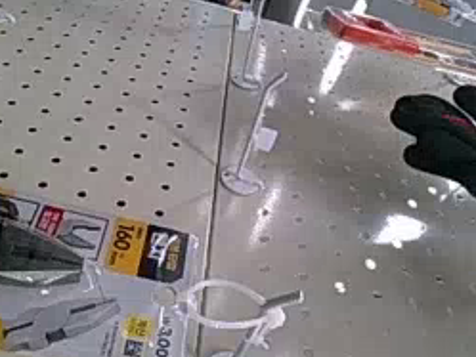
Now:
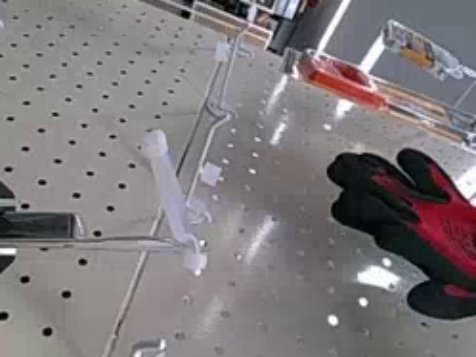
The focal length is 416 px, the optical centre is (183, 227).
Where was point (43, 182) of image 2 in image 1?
[93, 169]
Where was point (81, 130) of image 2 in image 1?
[117, 115]
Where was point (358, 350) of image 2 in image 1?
[436, 298]
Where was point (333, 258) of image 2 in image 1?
[390, 212]
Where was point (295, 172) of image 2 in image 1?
[332, 134]
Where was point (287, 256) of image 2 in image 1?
[346, 215]
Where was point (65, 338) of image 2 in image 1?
hidden
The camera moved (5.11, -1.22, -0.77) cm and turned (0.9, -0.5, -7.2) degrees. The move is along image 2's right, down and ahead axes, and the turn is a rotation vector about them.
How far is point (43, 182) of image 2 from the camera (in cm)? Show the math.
Same point in image 1: (93, 169)
Lens distortion: small
With the camera's turn undone = (93, 169) rotated by (-0.9, 0.5, 7.2) degrees = (105, 165)
Disparity in x = 105 - 43 = 62 px
Pixels from centre = 105 - 183 = -78 px
Depth = (focal length * move right - pixels from centre * move ahead) / disparity = (416 * 5.11 - (-78) * (-0.77)) / 62 = (2125.76 - 60.06) / 62 = 2065.7 / 62 = 33.3 cm
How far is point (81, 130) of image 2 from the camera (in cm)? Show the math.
Same point in image 1: (117, 115)
Lens distortion: small
With the camera's turn undone = (117, 115) rotated by (-0.9, 0.5, 7.2) degrees = (135, 115)
Disparity in x = 135 - 81 = 54 px
Pixels from centre = 135 - 183 = -48 px
Depth = (focal length * move right - pixels from centre * move ahead) / disparity = (416 * 5.11 - (-48) * (-0.77)) / 54 = (2125.76 - 36.96) / 54 = 2088.8 / 54 = 38.7 cm
